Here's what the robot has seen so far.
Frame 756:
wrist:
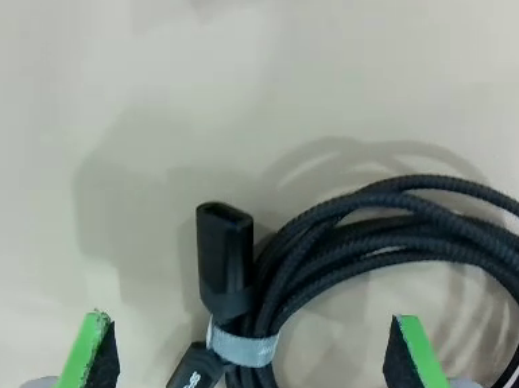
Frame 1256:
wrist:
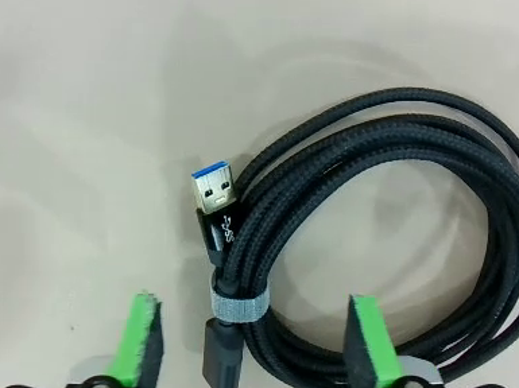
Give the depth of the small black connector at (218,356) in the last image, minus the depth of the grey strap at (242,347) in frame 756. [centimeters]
2.2 centimeters
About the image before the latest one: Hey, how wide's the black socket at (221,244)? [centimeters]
1.6 centimeters
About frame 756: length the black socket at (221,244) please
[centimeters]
3.7 centimeters
